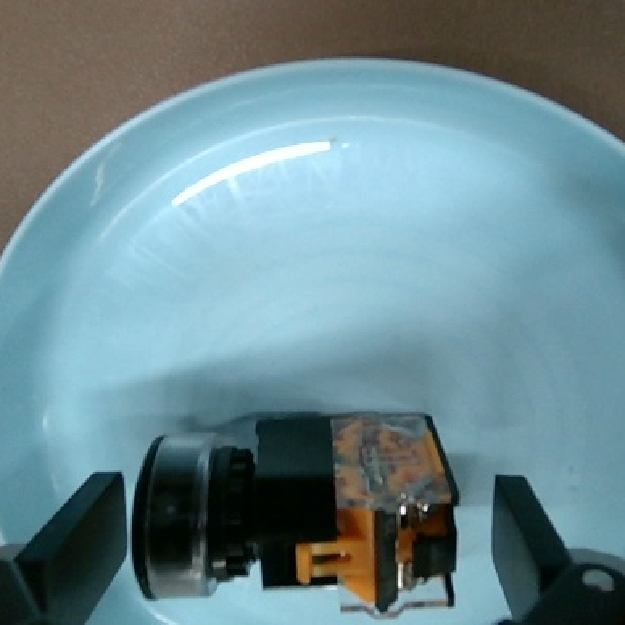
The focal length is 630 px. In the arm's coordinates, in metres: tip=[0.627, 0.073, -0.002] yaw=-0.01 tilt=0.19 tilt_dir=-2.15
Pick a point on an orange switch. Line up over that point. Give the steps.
Orange switch: pixel (313, 516)
Where the gripper would land: (309, 508)
Error right in the image ≈ 0.007 m
Error up in the image ≈ 0.021 m
Image right, in the arm's axes = (cos(yaw), sin(yaw)) = (cos(-0.01), sin(-0.01)) = (1.000, -0.010)
Image up, in the arm's axes = (-sin(yaw), cos(yaw)) = (0.010, 1.000)
Move = error right × image right + error up × image up = 0.007 × (1.000, -0.010) + 0.021 × (0.010, 1.000) = (0.007, 0.021) m
Target = tip + move = (0.627, 0.073) + (0.007, 0.021) = (0.634, 0.094) m
Distance to move = √(0.007² + 0.021²) = 0.022 m
Lined up to begin with (within 0.02 m)? 0.022 ≥ 0.02, so no
